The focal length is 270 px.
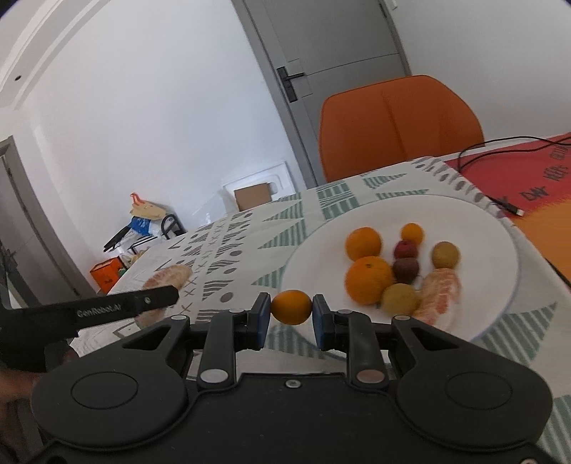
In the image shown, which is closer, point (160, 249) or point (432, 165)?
point (432, 165)

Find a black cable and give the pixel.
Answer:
[500,150]

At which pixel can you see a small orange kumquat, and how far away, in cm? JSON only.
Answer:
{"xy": [292, 307], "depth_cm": 12.6}

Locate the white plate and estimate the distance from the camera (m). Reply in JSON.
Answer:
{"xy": [493, 243], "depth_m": 0.178}

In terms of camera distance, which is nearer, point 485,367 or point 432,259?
point 485,367

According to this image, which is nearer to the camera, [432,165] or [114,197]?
[432,165]

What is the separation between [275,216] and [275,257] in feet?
0.437

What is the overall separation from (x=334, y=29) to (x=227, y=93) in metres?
0.776

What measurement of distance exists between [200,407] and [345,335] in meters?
0.059

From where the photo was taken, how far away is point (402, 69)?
1.312 metres

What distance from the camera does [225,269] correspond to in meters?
0.356

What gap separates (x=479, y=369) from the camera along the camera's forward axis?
0.050m

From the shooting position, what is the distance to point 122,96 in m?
1.441

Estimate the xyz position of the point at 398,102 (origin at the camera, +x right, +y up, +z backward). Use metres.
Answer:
(0.299, 0.380, -0.651)

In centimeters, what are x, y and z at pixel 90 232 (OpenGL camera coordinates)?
(-194.1, 3.2, -201.4)

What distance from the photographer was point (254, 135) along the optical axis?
5.236 ft

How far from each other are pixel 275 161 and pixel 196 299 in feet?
4.799

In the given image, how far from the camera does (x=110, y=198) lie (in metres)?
1.836

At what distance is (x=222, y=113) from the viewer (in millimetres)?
1529

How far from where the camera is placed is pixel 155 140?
5.302ft

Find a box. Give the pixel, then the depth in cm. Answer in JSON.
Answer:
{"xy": [107, 275], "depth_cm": 204.6}
